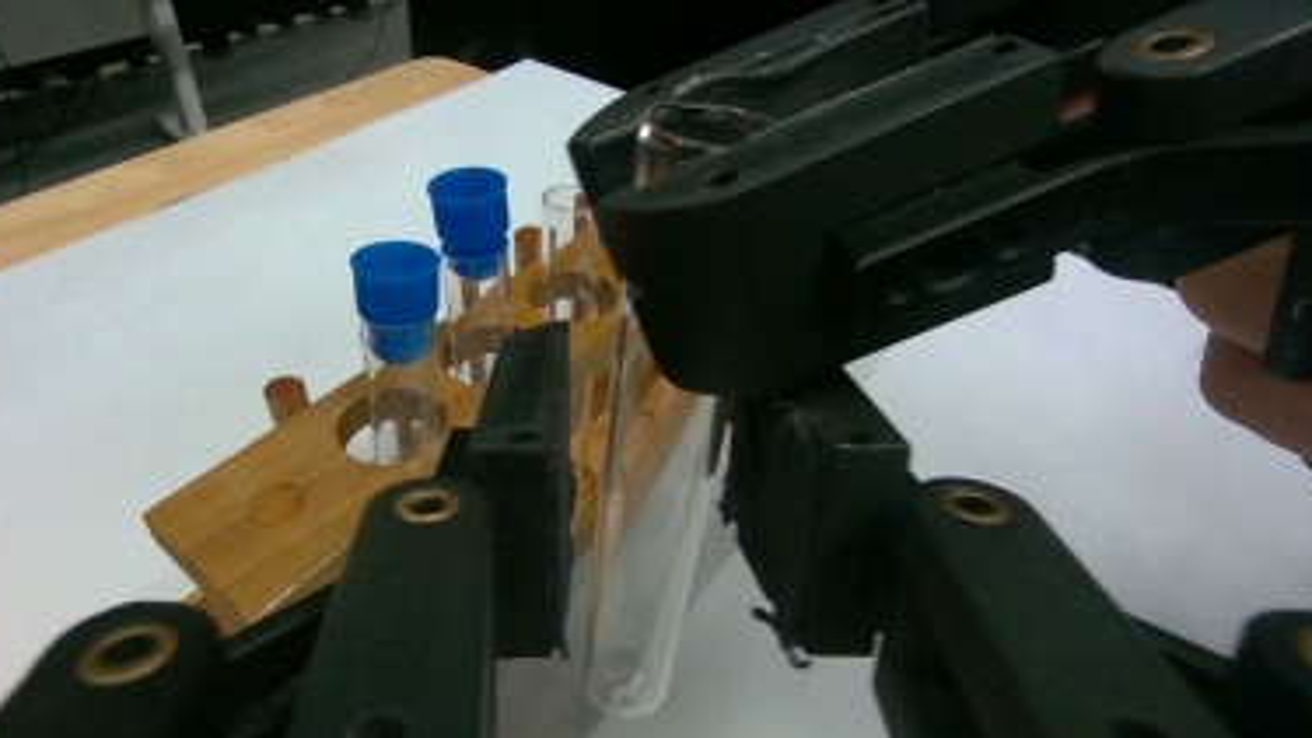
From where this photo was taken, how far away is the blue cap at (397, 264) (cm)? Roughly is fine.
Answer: From the lens, the blue cap at (397, 264) is about 14 cm away.
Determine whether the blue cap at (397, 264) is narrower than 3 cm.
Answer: yes
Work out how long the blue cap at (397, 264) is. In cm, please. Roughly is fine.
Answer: From one end to the other, the blue cap at (397, 264) is roughly 2 cm.
